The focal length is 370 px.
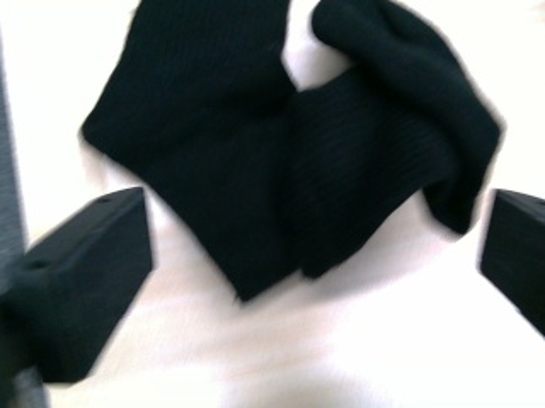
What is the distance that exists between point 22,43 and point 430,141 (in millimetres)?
189

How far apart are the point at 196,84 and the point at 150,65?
0.077 feet

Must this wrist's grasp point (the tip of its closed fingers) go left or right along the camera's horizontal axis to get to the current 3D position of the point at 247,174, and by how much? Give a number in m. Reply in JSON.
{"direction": "left", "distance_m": 0.027}

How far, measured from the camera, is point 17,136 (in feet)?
0.559

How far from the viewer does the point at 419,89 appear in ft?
0.481

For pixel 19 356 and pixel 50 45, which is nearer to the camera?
pixel 19 356

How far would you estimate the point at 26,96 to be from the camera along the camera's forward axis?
17.4 centimetres

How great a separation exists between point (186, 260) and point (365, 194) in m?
0.082

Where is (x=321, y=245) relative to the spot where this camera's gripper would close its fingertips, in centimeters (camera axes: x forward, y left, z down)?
(4.6, -0.5, 1.6)

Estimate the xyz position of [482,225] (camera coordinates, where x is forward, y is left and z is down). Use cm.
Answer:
(16.9, -10.0, 1.0)

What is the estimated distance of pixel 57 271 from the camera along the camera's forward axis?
2.44 inches

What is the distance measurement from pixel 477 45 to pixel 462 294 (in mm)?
128

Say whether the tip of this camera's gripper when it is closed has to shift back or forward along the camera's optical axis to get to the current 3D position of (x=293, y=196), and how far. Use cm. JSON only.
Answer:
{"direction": "forward", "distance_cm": 5.1}

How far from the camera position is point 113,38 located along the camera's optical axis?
0.180 meters

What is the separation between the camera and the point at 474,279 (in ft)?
0.542

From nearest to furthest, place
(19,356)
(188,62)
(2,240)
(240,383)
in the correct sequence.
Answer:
(19,356), (240,383), (188,62), (2,240)

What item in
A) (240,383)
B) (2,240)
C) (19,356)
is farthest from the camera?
(2,240)

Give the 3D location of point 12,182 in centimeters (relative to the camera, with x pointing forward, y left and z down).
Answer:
(81.2, 55.2, -4.5)

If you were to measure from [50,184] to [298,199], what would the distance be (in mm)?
110

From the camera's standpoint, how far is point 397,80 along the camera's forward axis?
151 millimetres

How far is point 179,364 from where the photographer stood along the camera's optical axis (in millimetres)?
155

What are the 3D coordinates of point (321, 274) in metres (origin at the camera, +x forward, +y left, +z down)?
(0.160, -0.021, 0.031)

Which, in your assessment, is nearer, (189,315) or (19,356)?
(19,356)

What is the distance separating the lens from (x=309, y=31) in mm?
184

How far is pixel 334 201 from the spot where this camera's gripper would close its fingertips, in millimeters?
47

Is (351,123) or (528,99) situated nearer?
(351,123)

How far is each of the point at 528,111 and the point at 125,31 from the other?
20.4 centimetres
